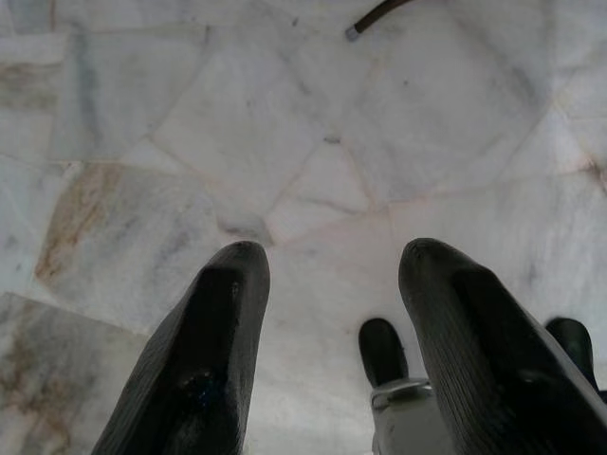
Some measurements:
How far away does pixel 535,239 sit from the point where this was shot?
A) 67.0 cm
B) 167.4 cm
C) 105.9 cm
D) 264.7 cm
A)
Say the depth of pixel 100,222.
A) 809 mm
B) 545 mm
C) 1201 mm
A)
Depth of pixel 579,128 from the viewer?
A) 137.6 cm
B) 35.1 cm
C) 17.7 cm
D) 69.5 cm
D)
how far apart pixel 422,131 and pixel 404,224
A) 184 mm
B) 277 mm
A)
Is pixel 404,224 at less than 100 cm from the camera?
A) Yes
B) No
A)
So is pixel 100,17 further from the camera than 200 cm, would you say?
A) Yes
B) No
B)
